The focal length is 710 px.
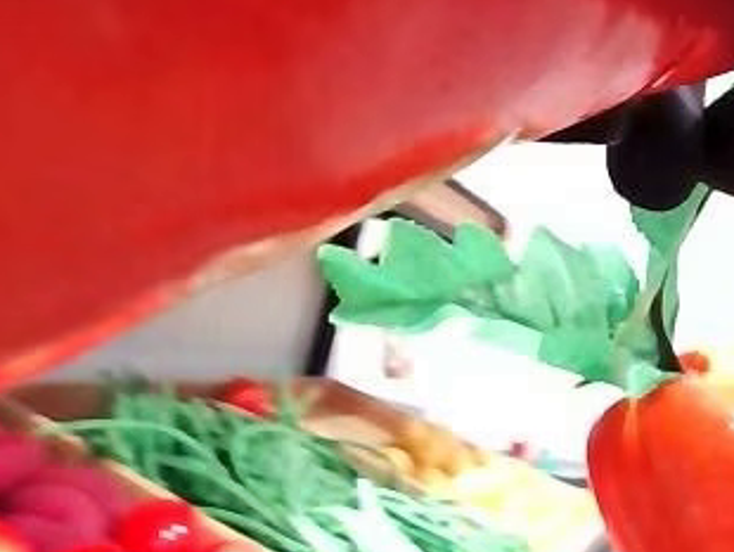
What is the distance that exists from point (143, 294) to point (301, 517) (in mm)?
627

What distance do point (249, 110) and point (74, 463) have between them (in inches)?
23.88

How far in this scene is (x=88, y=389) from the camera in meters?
0.77

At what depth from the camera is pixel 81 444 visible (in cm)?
64.4

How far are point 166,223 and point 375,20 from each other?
0.02 metres

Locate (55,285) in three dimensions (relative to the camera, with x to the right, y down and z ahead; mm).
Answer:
(-21, 0, 55)

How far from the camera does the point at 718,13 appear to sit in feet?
0.30

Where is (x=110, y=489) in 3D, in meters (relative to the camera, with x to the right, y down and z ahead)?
(-0.176, 0.147, 0.583)

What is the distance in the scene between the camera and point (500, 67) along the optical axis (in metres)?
0.07

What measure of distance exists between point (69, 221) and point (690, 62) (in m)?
0.08

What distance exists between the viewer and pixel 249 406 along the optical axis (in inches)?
33.96

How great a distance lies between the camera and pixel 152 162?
0.06 metres

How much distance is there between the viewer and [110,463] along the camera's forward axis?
2.069 feet

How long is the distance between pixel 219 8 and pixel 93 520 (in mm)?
547

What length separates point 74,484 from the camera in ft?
1.89

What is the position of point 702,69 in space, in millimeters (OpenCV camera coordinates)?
(52, -32, 101)

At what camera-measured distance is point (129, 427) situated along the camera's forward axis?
0.69 metres
